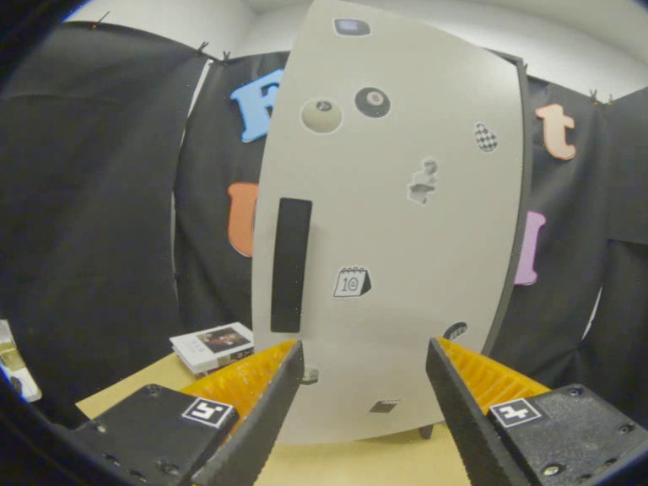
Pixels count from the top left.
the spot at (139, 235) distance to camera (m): 0.93
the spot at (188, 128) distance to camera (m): 1.04
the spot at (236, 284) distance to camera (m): 0.99
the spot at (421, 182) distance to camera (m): 0.28
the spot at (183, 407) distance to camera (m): 0.07
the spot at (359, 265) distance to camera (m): 0.28
